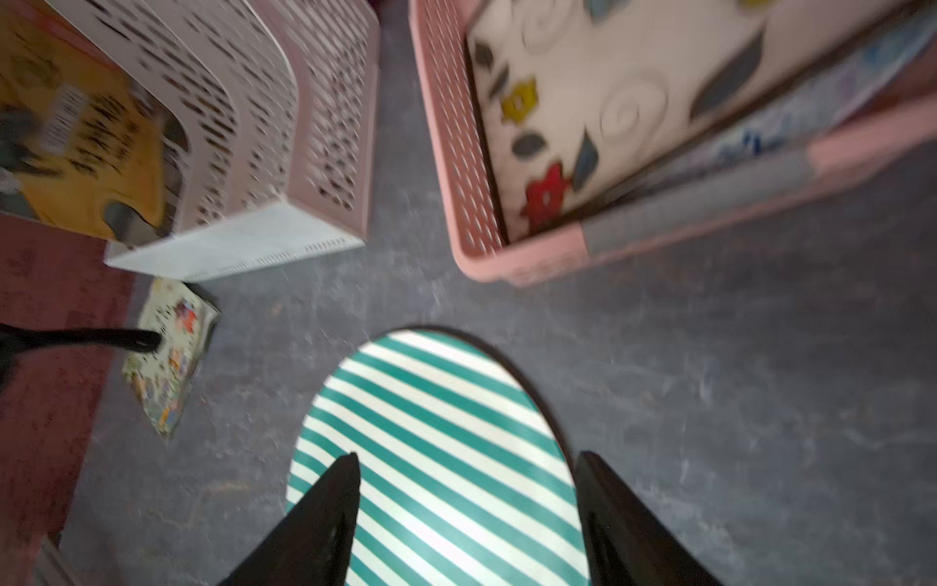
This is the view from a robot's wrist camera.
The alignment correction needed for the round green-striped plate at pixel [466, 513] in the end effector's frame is 0.2 cm to the right and 14.3 cm down.
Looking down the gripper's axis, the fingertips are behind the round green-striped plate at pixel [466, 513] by 7.4 cm.
